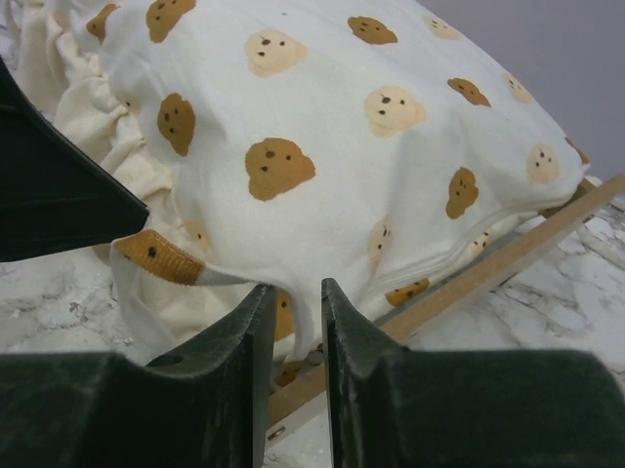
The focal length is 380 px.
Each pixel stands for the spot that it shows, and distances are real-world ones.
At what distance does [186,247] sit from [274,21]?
15.9 centimetres

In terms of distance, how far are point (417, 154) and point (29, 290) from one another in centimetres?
35.6

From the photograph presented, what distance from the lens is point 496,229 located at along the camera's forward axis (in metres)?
0.31

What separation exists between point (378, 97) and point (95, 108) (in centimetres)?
22.3

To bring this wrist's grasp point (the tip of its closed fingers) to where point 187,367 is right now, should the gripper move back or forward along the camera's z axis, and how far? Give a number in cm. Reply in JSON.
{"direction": "back", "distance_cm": 8.2}

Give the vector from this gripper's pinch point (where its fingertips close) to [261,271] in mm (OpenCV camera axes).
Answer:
(-23, -1, 52)

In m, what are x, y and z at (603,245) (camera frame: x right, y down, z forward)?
(0.366, 0.011, 0.482)

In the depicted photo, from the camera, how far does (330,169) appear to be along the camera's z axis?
220 millimetres

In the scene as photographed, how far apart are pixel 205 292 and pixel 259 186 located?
0.211ft

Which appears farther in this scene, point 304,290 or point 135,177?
point 135,177

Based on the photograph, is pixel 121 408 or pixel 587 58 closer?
pixel 121 408

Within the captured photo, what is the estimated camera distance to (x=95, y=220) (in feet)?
0.60

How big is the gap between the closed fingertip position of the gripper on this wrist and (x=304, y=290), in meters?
0.06

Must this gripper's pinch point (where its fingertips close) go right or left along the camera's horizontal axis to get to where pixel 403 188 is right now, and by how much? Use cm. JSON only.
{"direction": "right", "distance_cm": 6.1}

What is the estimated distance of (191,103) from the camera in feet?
0.74

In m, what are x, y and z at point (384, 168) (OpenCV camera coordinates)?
(0.041, -0.041, 0.227)

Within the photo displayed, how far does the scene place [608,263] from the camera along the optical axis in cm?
46.6

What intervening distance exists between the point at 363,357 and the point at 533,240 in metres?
0.24

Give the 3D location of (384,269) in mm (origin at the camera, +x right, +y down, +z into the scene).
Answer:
(45, 21, 250)

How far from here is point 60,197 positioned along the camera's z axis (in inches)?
6.62

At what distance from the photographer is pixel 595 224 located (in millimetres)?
500

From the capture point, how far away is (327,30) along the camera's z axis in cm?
25.7

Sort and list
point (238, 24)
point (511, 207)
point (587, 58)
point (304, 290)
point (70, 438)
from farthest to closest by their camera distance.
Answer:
point (587, 58)
point (511, 207)
point (238, 24)
point (304, 290)
point (70, 438)

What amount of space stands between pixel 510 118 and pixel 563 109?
29.7 centimetres

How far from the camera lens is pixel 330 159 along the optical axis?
0.22m

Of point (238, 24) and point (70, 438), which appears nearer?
point (70, 438)

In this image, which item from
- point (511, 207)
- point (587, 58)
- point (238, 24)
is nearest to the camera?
point (238, 24)
